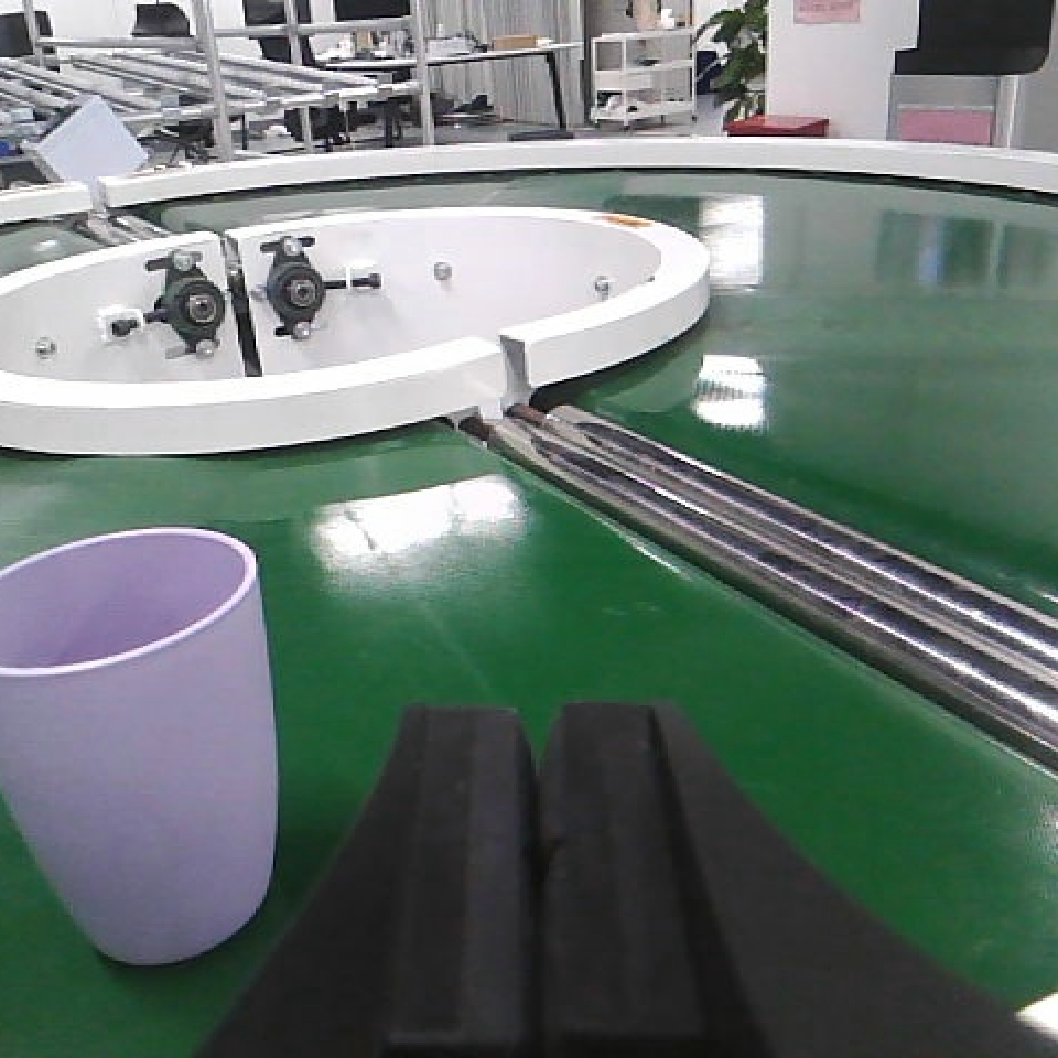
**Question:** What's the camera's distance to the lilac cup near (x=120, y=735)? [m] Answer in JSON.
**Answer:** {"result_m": 0.268}

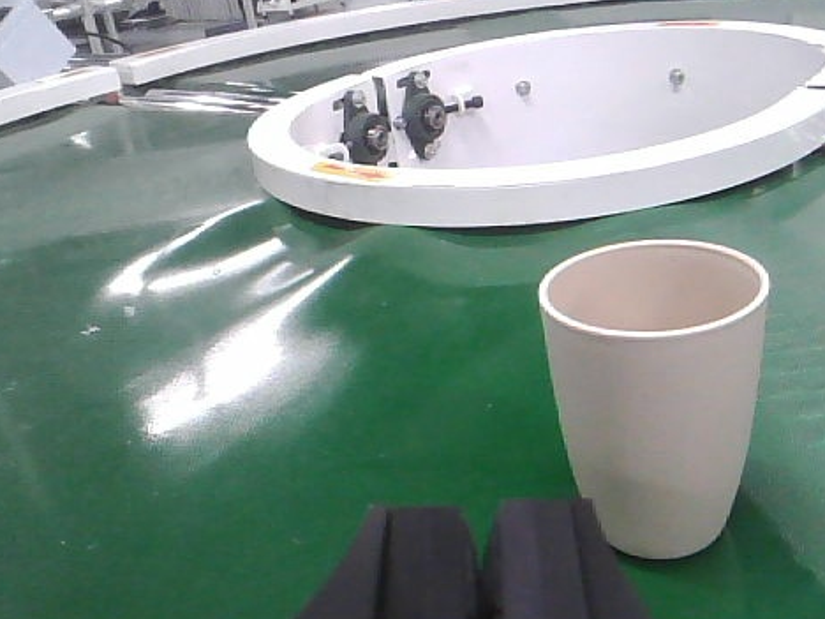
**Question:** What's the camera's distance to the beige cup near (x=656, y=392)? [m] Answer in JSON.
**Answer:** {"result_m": 0.280}

